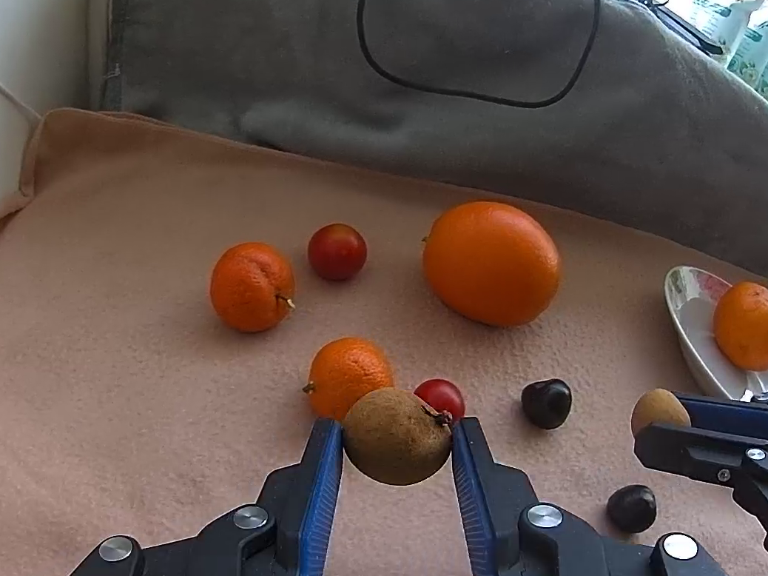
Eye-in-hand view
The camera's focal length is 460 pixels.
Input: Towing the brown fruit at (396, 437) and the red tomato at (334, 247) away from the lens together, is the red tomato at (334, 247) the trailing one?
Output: No.
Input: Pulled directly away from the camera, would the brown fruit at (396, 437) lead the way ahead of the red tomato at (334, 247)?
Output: No.
